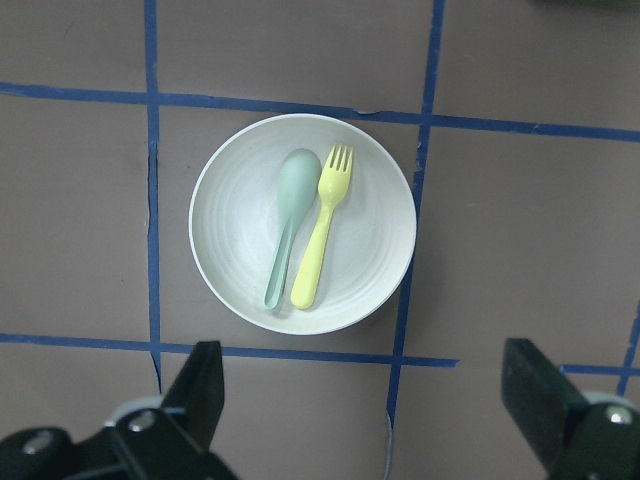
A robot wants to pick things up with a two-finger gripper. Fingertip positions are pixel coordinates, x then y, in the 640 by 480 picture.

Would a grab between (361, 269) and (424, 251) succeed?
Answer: No

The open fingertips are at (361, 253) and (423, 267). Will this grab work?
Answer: Yes

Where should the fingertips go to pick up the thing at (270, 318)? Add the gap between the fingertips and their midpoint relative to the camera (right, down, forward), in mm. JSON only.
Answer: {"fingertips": [[257, 219], [353, 219]], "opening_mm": 87, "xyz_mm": [-20, -17, 424]}

